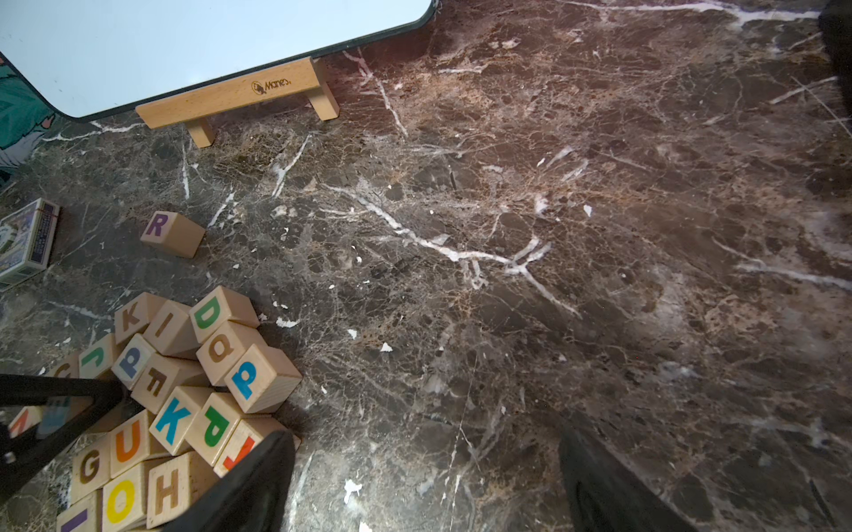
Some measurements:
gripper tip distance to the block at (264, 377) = 136 millimeters
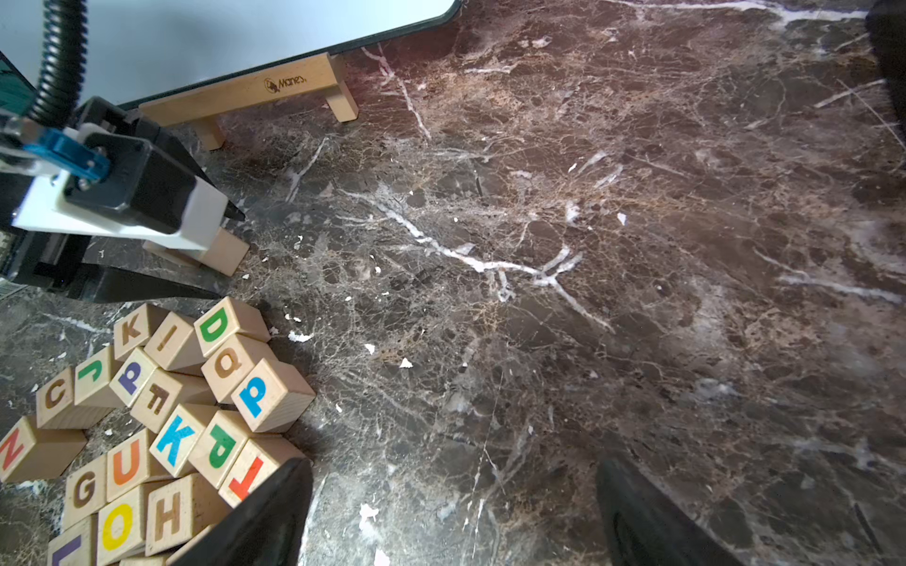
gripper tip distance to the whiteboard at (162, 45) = 380 millimeters
